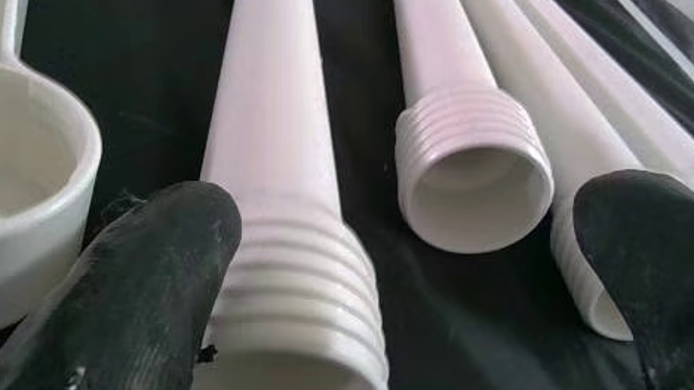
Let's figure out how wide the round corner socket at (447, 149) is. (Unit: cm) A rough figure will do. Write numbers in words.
Five centimetres
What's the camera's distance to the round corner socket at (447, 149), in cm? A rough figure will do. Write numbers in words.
Twenty centimetres
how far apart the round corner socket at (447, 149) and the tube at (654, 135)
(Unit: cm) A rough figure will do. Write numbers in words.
Nine centimetres
